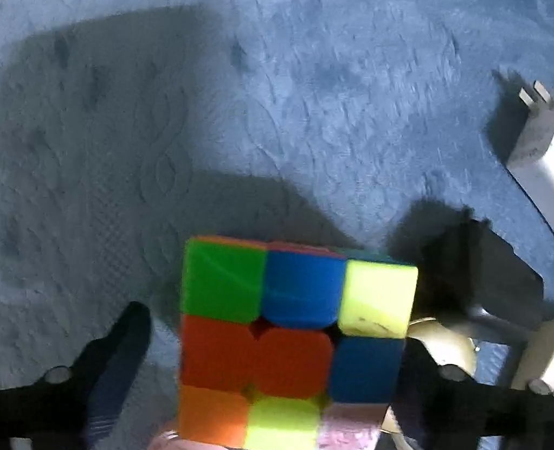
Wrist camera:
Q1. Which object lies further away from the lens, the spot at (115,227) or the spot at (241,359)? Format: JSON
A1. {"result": "spot at (115,227)"}

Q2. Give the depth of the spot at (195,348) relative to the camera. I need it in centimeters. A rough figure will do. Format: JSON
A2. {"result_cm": 7}

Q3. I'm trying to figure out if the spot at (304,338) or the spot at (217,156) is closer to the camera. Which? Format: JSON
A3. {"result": "spot at (304,338)"}

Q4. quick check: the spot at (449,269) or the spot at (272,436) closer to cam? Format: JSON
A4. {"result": "spot at (272,436)"}

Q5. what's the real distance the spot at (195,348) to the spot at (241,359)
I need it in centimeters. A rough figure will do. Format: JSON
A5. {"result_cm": 1}

